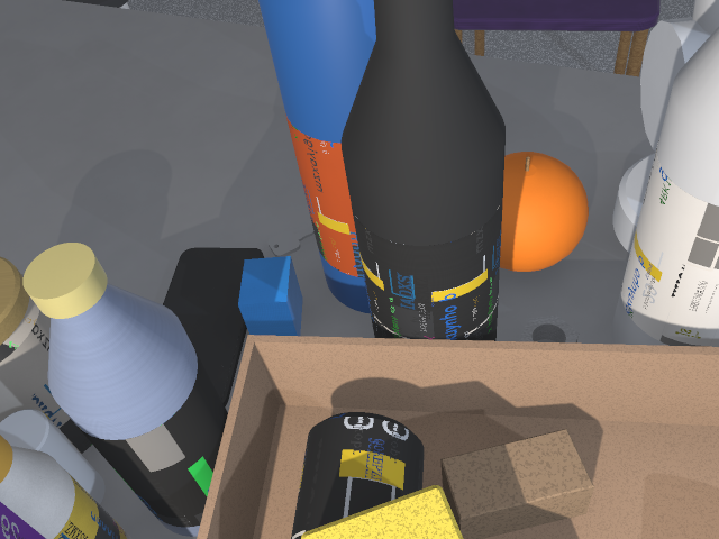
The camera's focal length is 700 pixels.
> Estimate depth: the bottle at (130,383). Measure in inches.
11.8
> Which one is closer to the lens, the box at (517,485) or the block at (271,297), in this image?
box
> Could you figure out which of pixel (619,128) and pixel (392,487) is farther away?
pixel (619,128)
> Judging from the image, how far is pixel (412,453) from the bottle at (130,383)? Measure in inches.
6.1
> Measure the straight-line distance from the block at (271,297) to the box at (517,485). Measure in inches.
7.5
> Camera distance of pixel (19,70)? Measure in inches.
30.9
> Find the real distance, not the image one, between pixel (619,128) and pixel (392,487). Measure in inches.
15.2
